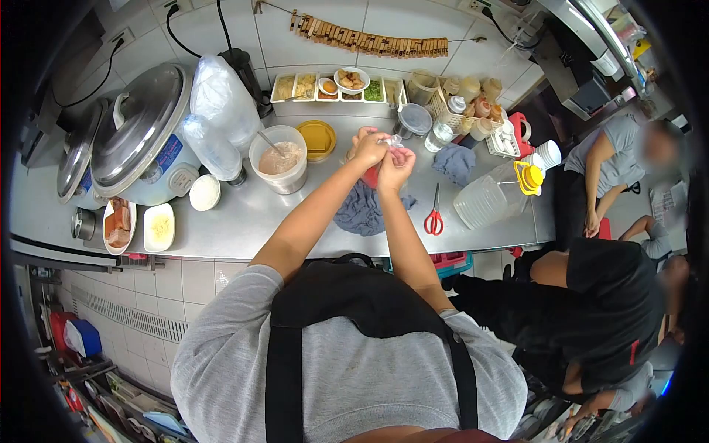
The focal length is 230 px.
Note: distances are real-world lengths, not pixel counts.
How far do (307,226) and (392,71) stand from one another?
2.013 ft

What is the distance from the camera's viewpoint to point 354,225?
0.61m

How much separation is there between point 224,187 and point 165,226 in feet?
0.83

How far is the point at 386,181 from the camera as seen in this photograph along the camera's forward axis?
47.7cm

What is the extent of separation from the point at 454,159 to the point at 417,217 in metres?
0.25

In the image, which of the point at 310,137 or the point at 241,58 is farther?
the point at 310,137

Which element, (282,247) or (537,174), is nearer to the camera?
(282,247)

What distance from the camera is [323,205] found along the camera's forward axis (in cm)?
39.3

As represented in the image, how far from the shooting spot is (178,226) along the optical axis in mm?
546

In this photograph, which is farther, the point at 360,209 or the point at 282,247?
the point at 360,209

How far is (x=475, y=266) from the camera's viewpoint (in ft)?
4.93

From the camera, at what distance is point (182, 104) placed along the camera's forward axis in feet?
1.22

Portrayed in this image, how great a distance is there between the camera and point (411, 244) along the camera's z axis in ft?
1.41

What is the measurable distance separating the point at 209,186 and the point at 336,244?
1.313 feet

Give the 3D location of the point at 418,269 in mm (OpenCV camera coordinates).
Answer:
(109, 89, 408)

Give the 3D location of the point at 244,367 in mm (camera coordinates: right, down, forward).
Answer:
(-95, 120, 141)

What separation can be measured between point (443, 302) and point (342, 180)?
0.28m

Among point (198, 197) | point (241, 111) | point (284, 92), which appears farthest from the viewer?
point (284, 92)

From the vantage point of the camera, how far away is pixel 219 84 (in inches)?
13.70

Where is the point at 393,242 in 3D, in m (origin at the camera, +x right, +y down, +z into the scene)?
(0.069, 0.041, 0.449)

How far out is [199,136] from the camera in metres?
0.34

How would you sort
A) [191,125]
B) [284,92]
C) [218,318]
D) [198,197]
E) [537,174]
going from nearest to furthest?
[218,318], [191,125], [537,174], [198,197], [284,92]

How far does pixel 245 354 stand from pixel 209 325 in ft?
0.16
